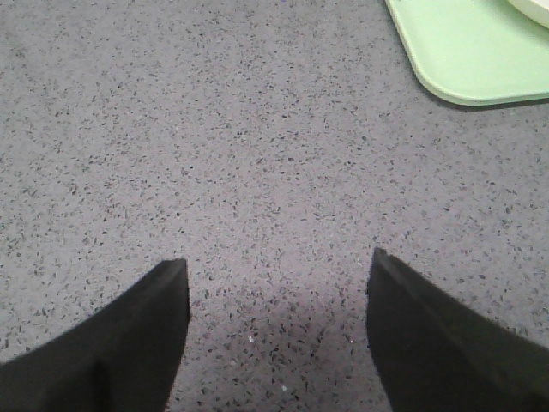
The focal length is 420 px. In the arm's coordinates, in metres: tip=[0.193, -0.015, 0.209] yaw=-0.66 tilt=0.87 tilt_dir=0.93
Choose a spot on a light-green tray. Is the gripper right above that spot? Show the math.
Light-green tray: at (477, 53)
Where the gripper would land: (269, 359)
Offset right in the image ≈ 0.141 m
Offset up in the image ≈ 0.205 m
Image right, in the arm's axes = (cos(yaw), sin(yaw)) = (cos(-0.66), sin(-0.66)) = (0.790, -0.613)
Image up, in the arm's axes = (-sin(yaw), cos(yaw)) = (0.613, 0.790)
Move = offset right × image right + offset up × image up = 0.141 × (0.790, -0.613) + 0.205 × (0.613, 0.790) = (0.237, 0.076) m
Target = tip + move = (0.193, -0.015) + (0.237, 0.076) = (0.430, 0.061) m
Length of the move = √(0.237² + 0.076²) = 0.249 m
Lined up (within 0.02 m)? 0.249 ≥ 0.02, so no
